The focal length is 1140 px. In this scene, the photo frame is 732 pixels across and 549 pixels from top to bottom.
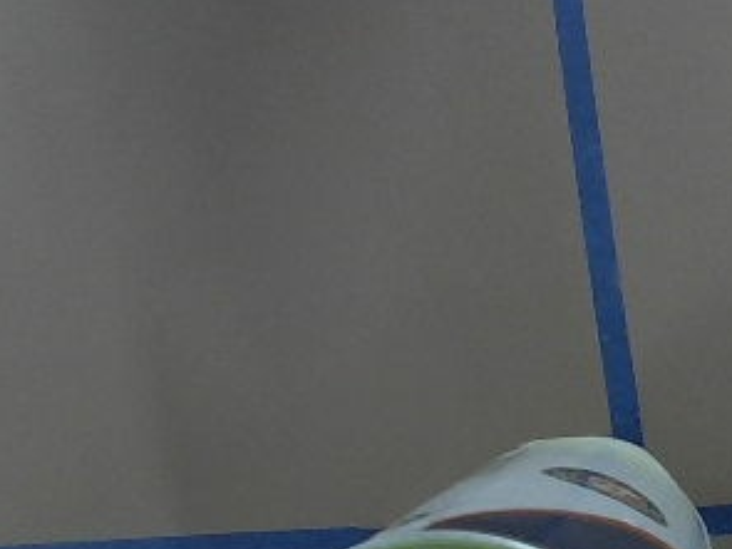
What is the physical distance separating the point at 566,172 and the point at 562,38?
48 millimetres

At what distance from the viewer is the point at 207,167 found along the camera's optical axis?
1.496 ft

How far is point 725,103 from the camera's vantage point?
1.303 ft

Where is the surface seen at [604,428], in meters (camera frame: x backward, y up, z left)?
(-0.402, -0.054, -0.083)

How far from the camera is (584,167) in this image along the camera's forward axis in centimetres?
41.0

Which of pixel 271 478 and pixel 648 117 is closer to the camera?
pixel 648 117

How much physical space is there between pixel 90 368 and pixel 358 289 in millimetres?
121

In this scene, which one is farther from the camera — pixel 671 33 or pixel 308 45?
pixel 308 45

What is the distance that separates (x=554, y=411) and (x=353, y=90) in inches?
5.55

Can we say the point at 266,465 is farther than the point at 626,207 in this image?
Yes

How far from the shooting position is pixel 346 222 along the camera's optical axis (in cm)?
43.7

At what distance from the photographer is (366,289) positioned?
43.2 centimetres

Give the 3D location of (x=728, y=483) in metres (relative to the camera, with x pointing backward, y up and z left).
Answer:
(-0.388, -0.070, -0.121)

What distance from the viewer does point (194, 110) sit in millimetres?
459

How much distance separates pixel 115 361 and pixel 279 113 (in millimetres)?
121

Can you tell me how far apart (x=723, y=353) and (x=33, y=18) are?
30.8 cm

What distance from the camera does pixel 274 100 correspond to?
1.472ft

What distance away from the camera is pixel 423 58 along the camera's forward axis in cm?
43.1

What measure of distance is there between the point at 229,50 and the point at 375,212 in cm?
9.0

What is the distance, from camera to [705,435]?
0.391 metres

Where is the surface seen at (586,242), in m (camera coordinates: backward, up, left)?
(-0.408, 0.011, -0.077)
